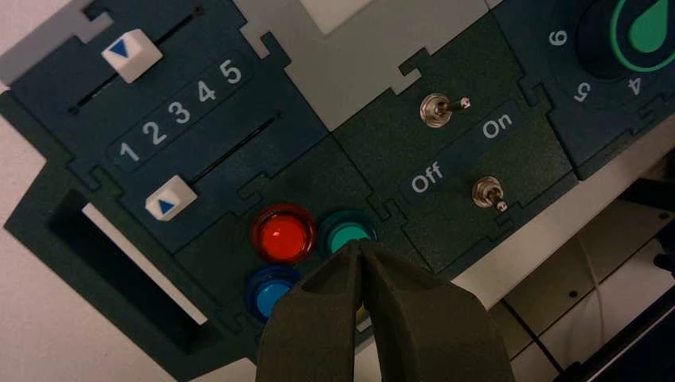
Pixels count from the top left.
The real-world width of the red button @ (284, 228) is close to 3.1 centimetres.
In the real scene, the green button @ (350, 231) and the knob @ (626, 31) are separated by 15.8 centimetres, point to point.
